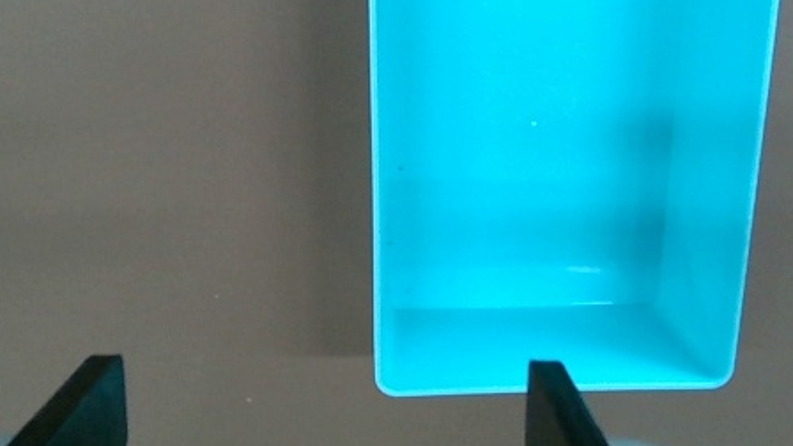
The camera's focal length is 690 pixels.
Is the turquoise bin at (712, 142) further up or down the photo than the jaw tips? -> up
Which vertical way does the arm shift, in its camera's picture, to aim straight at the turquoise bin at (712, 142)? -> up
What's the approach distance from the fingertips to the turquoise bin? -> 29.9 cm
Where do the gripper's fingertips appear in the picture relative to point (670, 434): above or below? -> above
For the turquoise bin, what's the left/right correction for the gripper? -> right 24.0 cm
